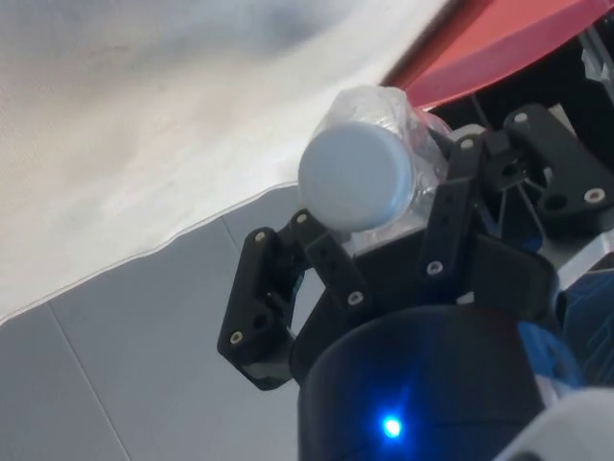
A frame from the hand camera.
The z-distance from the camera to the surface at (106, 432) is 113.5 centimeters.
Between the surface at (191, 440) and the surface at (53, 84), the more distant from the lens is the surface at (191, 440).
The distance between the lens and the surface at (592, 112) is 184.9 centimeters.
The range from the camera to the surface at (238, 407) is 118.6 centimeters.
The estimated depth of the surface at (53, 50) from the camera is 16.5 centimeters.
